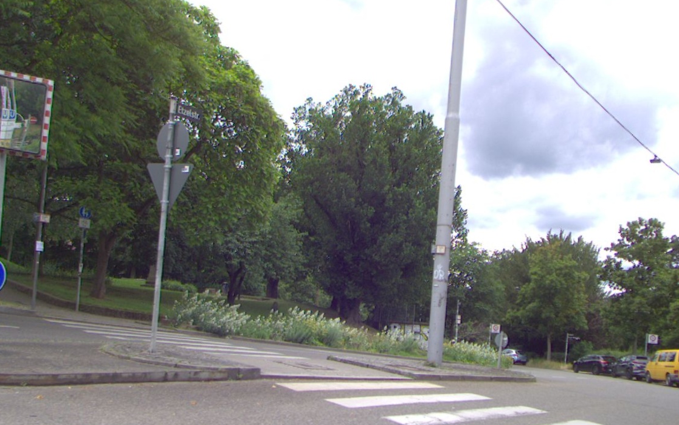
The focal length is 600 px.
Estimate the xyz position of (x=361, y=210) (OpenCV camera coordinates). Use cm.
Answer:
(124, -8, 3311)

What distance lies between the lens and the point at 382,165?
3275 cm

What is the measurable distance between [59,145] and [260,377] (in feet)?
24.9

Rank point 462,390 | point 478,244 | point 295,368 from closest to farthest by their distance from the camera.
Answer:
point 295,368, point 462,390, point 478,244

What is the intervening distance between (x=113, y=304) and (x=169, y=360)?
51.8 ft

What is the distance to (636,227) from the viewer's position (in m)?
43.2

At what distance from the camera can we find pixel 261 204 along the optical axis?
22.2 meters

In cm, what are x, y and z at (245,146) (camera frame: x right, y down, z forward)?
(-309, -206, 2025)

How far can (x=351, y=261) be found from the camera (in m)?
35.2

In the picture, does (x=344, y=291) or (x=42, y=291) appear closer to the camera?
(x=42, y=291)

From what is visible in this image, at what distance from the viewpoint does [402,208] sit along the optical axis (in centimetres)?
3366

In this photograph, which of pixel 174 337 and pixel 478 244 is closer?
pixel 174 337

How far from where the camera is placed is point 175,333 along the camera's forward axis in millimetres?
17225

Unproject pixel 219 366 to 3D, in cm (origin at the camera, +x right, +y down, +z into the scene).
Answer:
(-170, 211, 839)

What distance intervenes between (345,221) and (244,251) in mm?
7320

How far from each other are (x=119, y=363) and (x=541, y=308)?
168 feet

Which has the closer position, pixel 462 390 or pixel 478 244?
pixel 462 390

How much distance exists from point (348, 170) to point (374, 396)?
84.3 feet

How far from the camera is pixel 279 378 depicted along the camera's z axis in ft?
29.3

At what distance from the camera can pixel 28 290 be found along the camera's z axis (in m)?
22.8

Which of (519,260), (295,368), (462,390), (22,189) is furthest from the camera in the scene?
(519,260)

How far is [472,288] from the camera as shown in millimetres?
50507

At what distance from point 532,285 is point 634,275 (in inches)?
474
